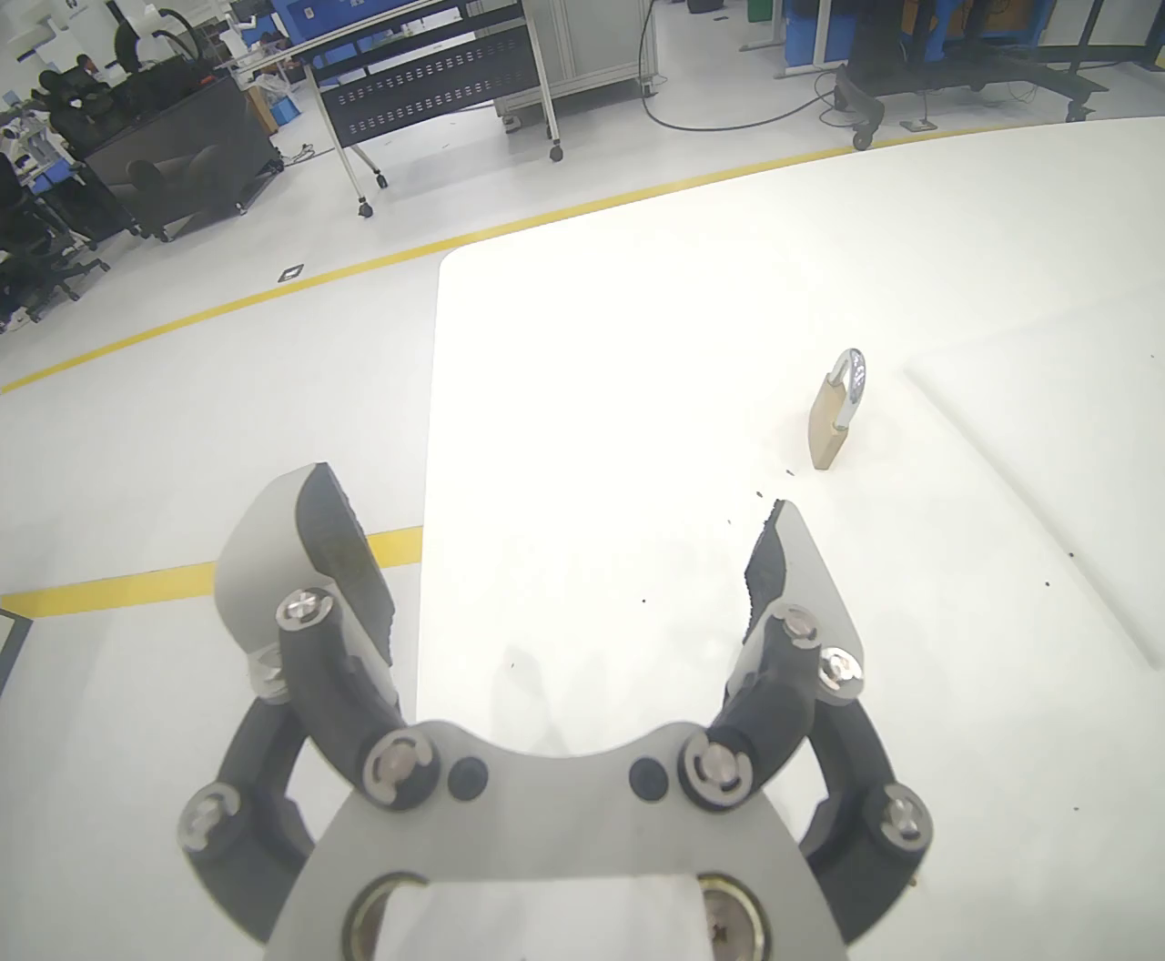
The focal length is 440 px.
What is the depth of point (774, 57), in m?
2.648
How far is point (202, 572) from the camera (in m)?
1.247
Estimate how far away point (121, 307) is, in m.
2.513
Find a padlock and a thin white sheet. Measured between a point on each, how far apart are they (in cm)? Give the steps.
Padlock: pixel (834, 414), depth ≈ 22.3 cm
Thin white sheet: pixel (1020, 472), depth ≈ 22.4 cm
Difference in the image plane ≈ 11.5 cm
Depth difference = 22.4 - 22.3 = 0.1 cm
Distance = √(difference in the image plane² + depth difference²) = √(11.5² + 0.1²) = 11.5 cm
